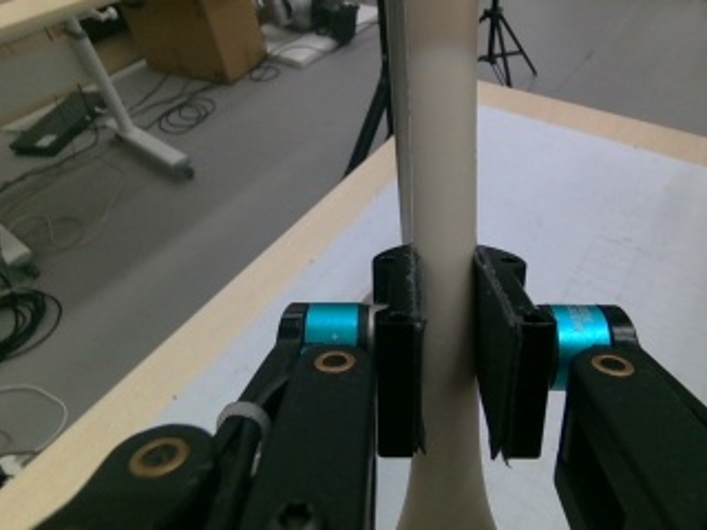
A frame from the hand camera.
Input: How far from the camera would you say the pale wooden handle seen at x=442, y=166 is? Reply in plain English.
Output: That's 0.09 m.
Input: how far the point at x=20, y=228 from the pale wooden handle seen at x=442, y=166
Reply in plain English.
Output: 1.98 m
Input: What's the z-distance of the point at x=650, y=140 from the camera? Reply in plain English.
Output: Roughly 0.65 m.
